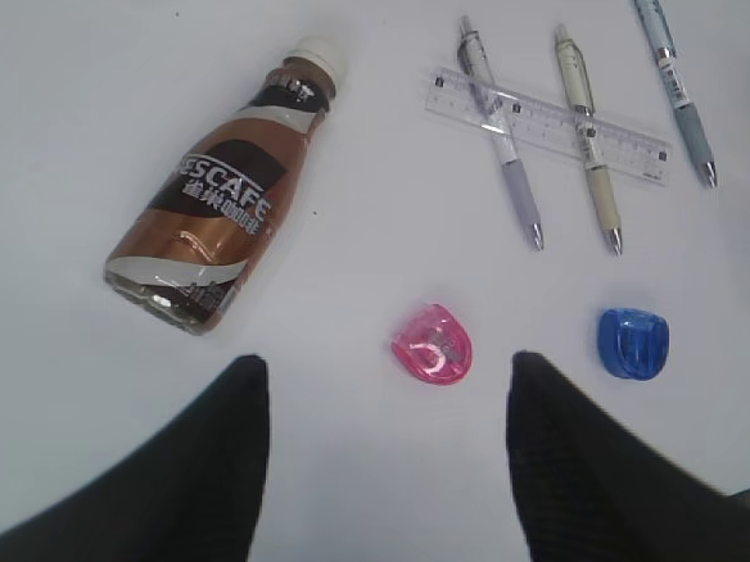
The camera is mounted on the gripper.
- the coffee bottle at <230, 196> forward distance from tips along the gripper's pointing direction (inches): 6.8
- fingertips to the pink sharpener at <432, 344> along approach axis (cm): 19.6
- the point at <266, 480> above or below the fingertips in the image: below
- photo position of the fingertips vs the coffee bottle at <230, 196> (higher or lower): lower
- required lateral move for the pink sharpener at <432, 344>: right
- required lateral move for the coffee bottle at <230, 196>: left
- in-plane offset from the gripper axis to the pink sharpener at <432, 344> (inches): 1.0 to the right, 4.2 down
